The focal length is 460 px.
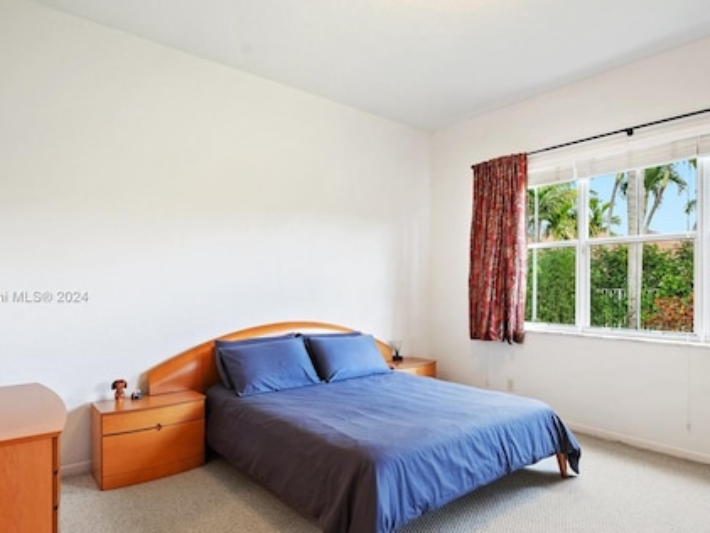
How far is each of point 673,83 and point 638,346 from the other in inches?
74.0

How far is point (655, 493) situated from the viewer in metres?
2.40

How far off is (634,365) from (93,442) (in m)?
3.72

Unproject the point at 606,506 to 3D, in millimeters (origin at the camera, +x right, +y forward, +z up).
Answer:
(1372, 2286, -1311)

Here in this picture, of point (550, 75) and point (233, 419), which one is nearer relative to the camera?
point (233, 419)

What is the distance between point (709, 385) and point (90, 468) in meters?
4.06

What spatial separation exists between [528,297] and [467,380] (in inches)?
40.3

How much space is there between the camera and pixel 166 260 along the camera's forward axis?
345 cm

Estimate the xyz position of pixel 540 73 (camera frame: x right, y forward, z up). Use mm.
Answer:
(1451, 3530, 1485)

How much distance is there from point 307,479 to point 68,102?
8.87 ft

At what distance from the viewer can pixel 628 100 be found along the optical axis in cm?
332

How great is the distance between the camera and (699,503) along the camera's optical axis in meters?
2.25

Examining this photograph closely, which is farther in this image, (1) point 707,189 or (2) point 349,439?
(1) point 707,189

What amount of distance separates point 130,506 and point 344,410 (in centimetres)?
122

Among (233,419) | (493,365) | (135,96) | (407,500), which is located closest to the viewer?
(407,500)

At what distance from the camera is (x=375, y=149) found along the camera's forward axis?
4598mm

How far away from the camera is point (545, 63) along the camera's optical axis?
337 centimetres

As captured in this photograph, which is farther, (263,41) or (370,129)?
(370,129)

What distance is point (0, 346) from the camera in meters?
2.87

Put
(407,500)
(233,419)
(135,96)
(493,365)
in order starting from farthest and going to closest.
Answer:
(493,365), (135,96), (233,419), (407,500)

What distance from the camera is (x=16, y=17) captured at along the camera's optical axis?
3.04 metres

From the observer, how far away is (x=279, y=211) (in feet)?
13.0

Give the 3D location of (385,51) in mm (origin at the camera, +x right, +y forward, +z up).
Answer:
(239, 3361, 1500)
